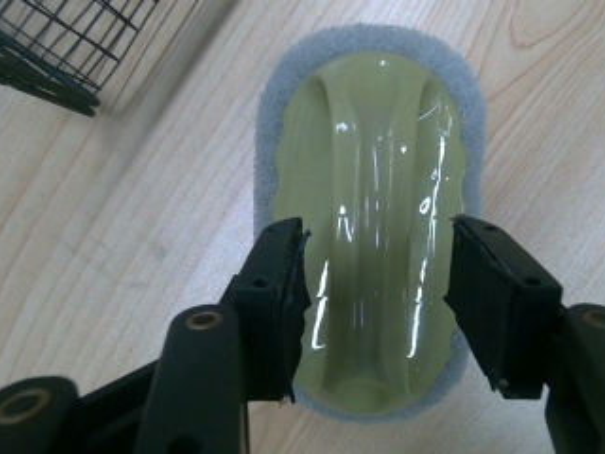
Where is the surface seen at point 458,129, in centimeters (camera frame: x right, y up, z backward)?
(4.9, 3.0, -12.4)

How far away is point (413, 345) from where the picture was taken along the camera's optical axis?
0.125m

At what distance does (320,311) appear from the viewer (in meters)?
0.126

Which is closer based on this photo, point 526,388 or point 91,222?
point 526,388

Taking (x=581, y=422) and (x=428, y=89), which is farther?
(x=428, y=89)

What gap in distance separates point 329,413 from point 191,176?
0.103 metres

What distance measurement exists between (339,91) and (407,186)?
0.111 ft

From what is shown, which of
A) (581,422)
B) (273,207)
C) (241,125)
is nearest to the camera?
(581,422)

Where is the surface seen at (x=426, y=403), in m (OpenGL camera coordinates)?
(0.042, -0.061, -0.137)

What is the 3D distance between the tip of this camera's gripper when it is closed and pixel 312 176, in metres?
0.031

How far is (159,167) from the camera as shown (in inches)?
6.66

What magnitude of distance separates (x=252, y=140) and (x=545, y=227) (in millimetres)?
119

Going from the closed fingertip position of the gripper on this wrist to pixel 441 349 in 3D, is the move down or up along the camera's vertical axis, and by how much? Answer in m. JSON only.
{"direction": "down", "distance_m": 0.031}

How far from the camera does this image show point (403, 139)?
0.118 m

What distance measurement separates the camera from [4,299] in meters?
0.180

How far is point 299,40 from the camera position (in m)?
0.160

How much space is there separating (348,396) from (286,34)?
134 mm

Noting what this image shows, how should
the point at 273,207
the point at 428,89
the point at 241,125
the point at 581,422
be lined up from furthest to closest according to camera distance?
the point at 241,125 > the point at 273,207 > the point at 428,89 > the point at 581,422

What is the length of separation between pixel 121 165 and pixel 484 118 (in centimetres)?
14.4

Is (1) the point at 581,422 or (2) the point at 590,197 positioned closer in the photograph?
(1) the point at 581,422

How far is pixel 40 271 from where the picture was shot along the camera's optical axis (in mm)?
178

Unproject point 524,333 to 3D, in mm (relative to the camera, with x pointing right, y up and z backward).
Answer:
(40, -19, -70)

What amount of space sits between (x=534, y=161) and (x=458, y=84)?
46mm

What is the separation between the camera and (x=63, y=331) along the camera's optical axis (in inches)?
7.00

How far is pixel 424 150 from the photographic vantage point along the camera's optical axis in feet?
0.397

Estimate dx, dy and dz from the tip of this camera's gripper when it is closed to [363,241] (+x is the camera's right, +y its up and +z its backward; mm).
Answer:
(-1, 3, -9)

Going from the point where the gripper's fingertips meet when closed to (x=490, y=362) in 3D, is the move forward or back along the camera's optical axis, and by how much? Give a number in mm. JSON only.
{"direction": "back", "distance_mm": 35}
